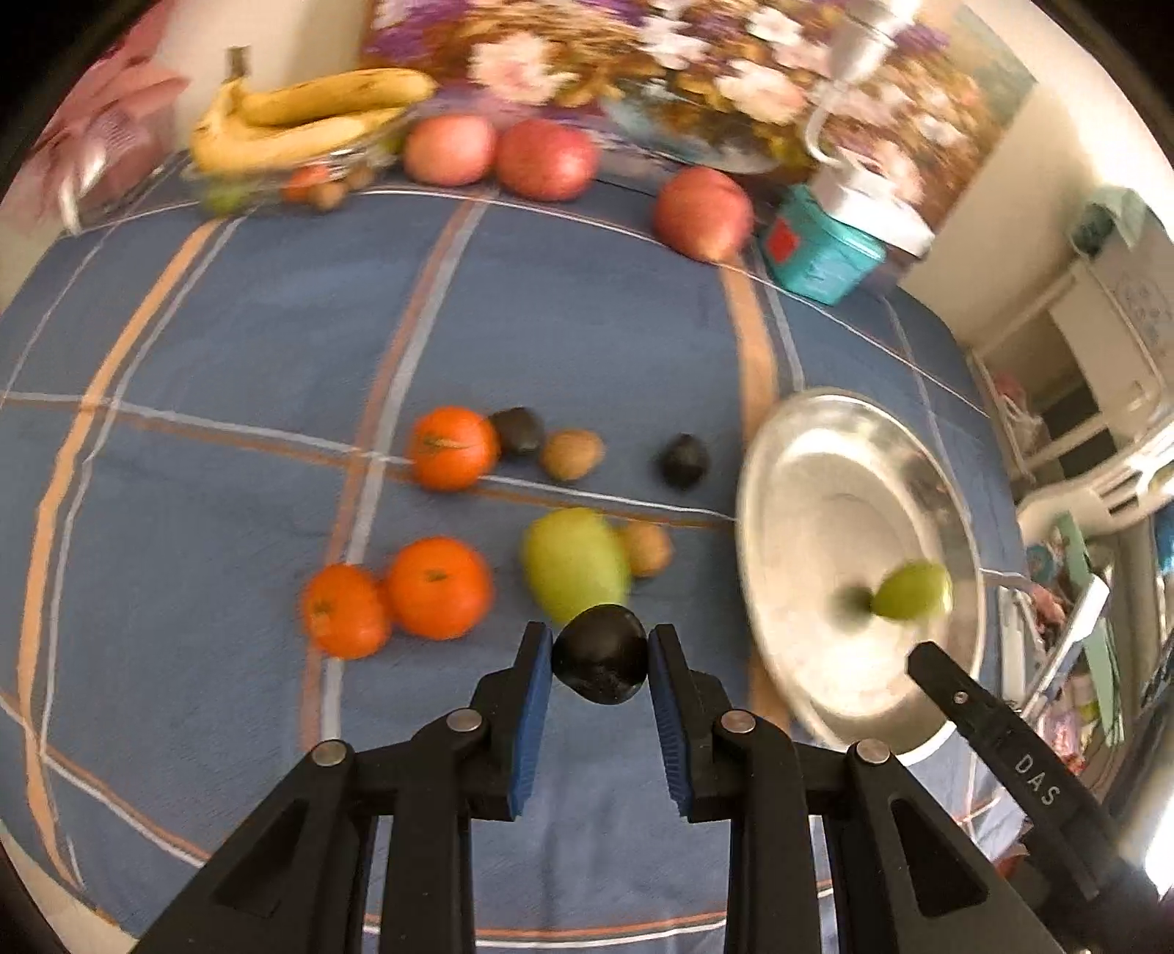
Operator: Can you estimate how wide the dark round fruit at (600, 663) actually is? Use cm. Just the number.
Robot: 2.7
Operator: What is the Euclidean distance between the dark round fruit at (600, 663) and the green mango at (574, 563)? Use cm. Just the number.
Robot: 5.9
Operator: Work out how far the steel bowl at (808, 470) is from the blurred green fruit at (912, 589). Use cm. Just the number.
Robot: 10.0
